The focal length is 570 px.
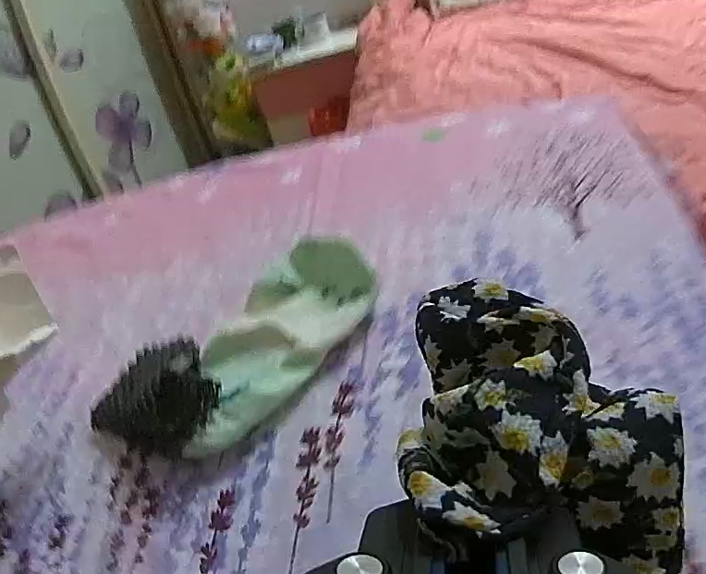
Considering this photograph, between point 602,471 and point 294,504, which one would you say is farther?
point 294,504

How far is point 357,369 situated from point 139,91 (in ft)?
6.94

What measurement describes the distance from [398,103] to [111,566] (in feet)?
3.87

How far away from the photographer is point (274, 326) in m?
0.28

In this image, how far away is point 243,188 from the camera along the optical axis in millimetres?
450

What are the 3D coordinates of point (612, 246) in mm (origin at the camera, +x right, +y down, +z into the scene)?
(130, -22, 269)

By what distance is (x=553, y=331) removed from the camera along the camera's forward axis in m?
0.11

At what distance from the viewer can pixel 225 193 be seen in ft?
1.49

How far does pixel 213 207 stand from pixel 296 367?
0.730 feet

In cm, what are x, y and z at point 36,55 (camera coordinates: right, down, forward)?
(-98.1, -68.2, 142.5)

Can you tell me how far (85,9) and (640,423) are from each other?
2114mm

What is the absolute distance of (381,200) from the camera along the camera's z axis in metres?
0.37

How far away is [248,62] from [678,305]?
6.859 ft

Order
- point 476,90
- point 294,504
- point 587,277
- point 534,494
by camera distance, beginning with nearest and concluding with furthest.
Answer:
point 534,494 → point 294,504 → point 587,277 → point 476,90

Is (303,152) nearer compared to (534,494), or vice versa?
(534,494)

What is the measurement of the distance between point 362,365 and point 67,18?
6.155 ft

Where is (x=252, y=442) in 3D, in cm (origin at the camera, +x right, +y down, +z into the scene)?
(-4.5, 6.5, 23.8)

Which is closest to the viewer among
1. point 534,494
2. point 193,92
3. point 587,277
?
point 534,494

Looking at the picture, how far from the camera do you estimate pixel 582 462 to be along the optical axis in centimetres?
8.7

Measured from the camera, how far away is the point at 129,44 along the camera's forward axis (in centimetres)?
196.7

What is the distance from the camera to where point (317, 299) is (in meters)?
0.29

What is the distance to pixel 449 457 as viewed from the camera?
0.323ft

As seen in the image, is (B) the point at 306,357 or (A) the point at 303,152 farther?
(A) the point at 303,152
